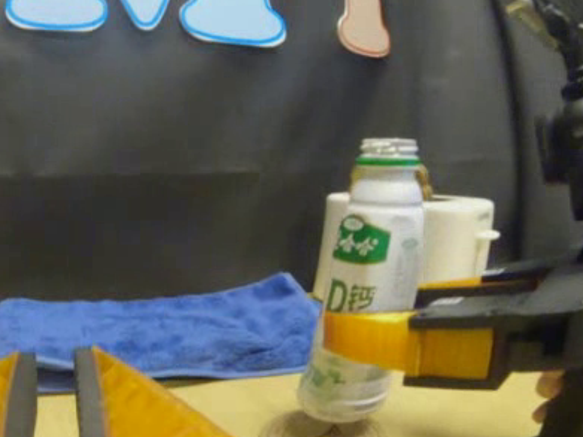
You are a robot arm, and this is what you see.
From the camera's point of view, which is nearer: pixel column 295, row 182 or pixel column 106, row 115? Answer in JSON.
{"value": "pixel column 106, row 115"}
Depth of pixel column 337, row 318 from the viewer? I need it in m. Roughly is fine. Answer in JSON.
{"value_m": 0.27}
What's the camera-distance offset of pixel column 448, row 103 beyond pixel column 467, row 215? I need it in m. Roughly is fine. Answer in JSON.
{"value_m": 0.35}
